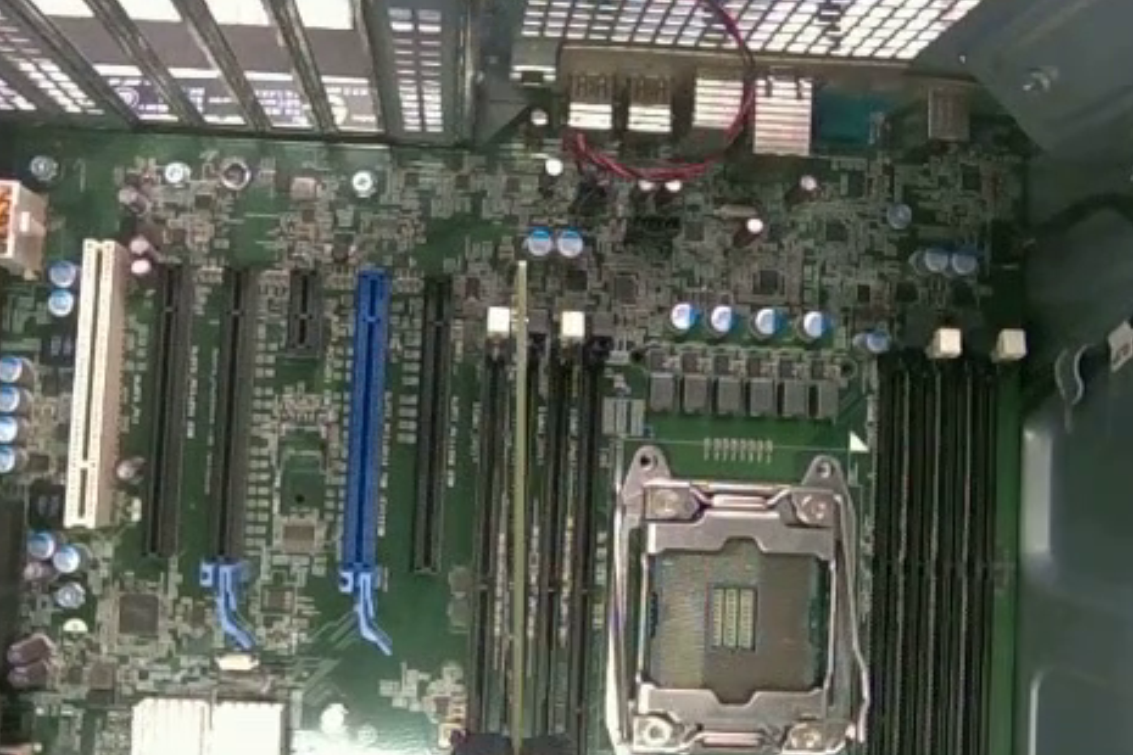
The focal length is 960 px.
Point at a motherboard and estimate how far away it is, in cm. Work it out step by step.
Pixel: (403, 451)
Edges: (31, 537), (1015, 527)
Apparent size = √((1015 - 31)² + (537 - 527)²) = 984 px
Actual size ≈ 30.4 cm
Distance from the camera = focal length · actual size / apparent size = 960 · 30.4 / 984 = 29.7 cm
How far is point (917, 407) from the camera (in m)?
0.297
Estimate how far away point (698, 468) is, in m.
0.298
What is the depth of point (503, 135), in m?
0.302
